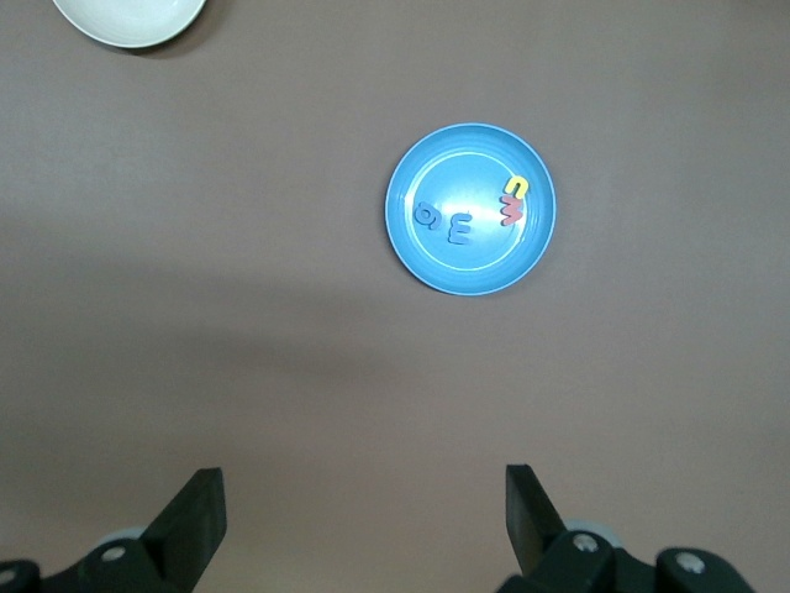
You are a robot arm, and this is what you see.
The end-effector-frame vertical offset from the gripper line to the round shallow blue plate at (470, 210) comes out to twelve centimetres up.
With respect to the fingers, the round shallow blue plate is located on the right.
